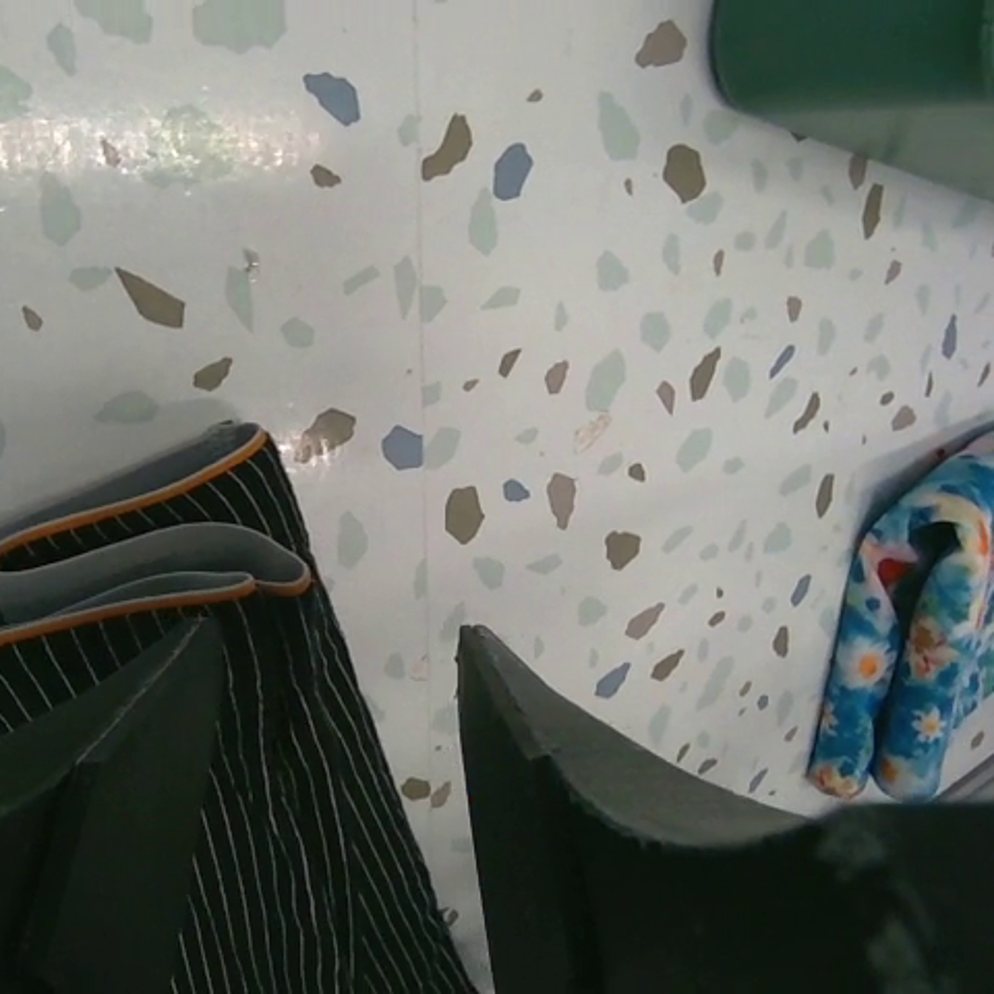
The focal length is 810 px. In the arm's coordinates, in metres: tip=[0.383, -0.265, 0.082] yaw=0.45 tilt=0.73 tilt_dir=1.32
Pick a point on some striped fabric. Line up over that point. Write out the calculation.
Striped fabric: at (311, 899)
Where the gripper would land: (275, 584)
Gap right in the picture ≈ 0.020 m
Gap up in the picture ≈ -0.115 m
Picture right, in the arm's axes = (cos(yaw), sin(yaw)) = (cos(0.45), sin(0.45)) = (0.900, 0.435)
Picture up, in the arm's axes = (-sin(yaw), cos(yaw)) = (-0.435, 0.900)
Move = gap right × picture right + gap up × picture up = 0.020 × (0.900, 0.435) + (-0.115) × (-0.435, 0.900) = (0.068, -0.095) m
Target = tip + move = (0.383, -0.265) + (0.068, -0.095) = (0.451, -0.360) m
Length of the move = √(0.068² + (-0.095)²) = 0.117 m
Lined up to begin with (within 0.02 m)? 0.117 ≥ 0.02, so no
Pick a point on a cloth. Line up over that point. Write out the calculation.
Cloth: at (932, 630)
Where the gripper would land: (275, 584)
Gap right in the picture ≈ 0.331 m
Gap up in the picture ≈ -0.096 m
Picture right, in the arm's axes = (cos(yaw), sin(yaw)) = (cos(0.45), sin(0.45)) = (0.900, 0.435)
Picture up, in the arm's axes = (-sin(yaw), cos(yaw)) = (-0.435, 0.900)
Move = gap right × picture right + gap up × picture up = 0.331 × (0.900, 0.435) + (-0.096) × (-0.435, 0.900) = (0.340, 0.058) m
Target = tip + move = (0.383, -0.265) + (0.340, 0.058) = (0.723, -0.207) m
Length of the move = √(0.340² + 0.058²) = 0.345 m
Lined up to begin with (within 0.02 m)? 0.345 ≥ 0.02, so no
